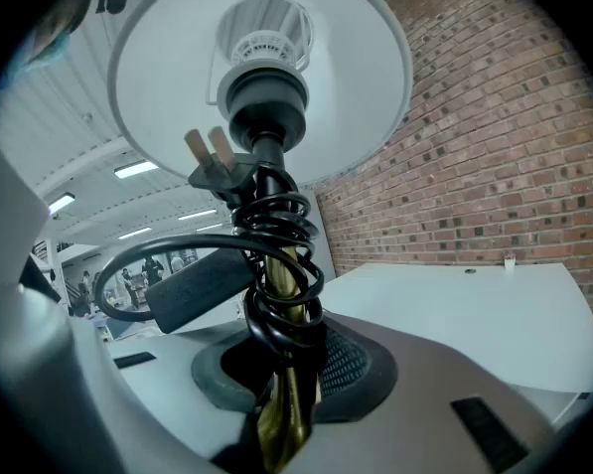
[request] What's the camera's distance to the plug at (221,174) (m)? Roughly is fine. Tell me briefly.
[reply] Looks like 0.07 metres.
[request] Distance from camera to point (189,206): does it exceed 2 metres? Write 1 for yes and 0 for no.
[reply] 1
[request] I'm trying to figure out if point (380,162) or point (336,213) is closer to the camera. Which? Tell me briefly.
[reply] point (380,162)
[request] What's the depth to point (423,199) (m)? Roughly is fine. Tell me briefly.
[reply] The camera is 0.66 metres from point (423,199).
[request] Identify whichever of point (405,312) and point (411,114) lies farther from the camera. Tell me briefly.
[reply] Point (411,114), by depth.
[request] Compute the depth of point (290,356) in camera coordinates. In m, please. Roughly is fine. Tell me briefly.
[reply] It's 0.07 metres away.
